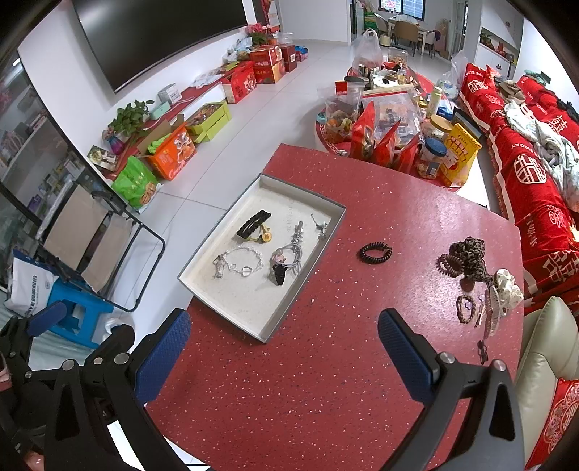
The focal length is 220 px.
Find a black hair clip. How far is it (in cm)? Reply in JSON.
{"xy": [253, 224], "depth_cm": 44.1}
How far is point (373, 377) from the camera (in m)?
0.303
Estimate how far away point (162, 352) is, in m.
0.079
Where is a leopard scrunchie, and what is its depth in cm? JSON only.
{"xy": [468, 257], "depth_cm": 33.3}
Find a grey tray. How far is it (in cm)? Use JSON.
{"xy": [331, 232], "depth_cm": 43.0}
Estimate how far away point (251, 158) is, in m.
1.373
